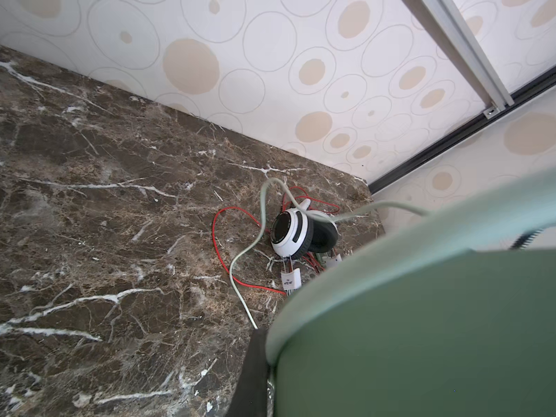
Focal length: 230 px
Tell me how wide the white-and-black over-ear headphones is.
8.1 cm

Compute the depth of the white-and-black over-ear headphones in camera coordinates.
44.2 cm

